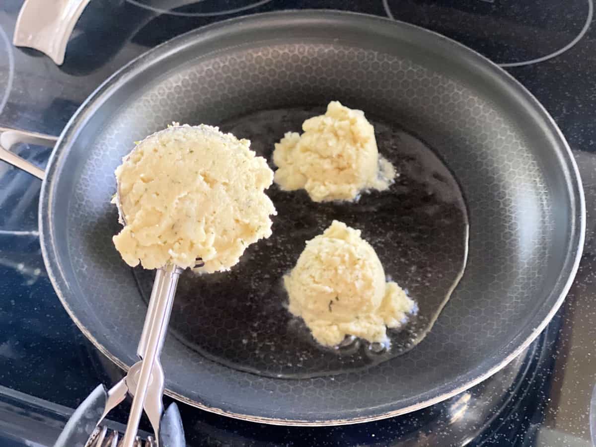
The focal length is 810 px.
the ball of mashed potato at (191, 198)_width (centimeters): 6.9
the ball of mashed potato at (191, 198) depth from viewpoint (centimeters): 36.6
